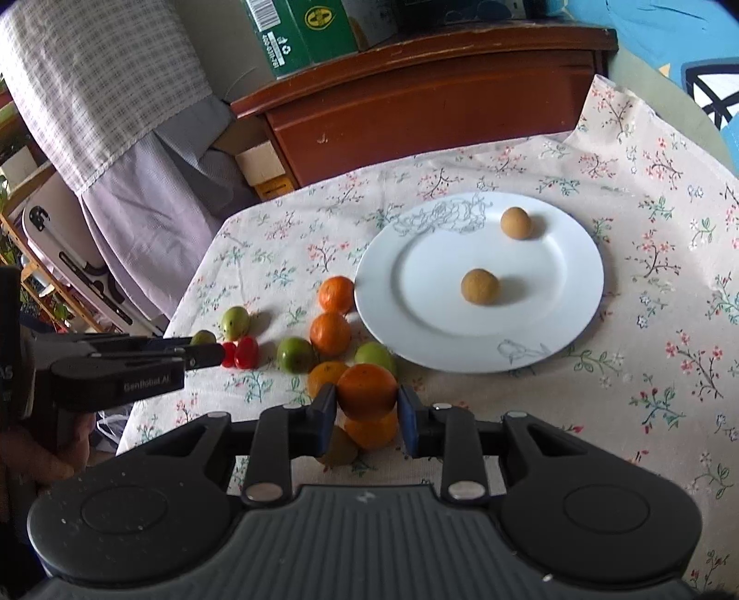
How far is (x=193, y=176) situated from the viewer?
539 millimetres

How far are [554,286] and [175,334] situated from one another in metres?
0.383

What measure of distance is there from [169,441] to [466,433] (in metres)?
0.076

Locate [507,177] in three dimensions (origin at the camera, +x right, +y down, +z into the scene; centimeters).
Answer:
(15.6, -14.6, 33.3)

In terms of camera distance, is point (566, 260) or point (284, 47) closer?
point (566, 260)

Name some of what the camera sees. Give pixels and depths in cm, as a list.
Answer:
- brownish fruit [340,447]: 19.3 cm
- white plate [554,323]: 20.6 cm

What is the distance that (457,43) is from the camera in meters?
0.279

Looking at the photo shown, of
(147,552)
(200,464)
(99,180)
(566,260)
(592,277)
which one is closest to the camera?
(147,552)

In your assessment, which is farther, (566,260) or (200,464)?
(566,260)

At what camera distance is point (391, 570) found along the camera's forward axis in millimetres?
39

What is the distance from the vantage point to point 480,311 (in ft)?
0.791

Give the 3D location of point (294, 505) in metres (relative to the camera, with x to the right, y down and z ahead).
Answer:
(-0.012, 0.035, 0.053)

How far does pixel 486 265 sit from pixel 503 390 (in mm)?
113

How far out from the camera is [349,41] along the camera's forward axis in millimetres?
295

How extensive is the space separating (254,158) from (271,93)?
23.2 centimetres

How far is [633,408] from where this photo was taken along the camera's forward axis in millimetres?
157

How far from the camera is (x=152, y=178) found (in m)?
0.506

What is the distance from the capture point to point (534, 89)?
31.6cm
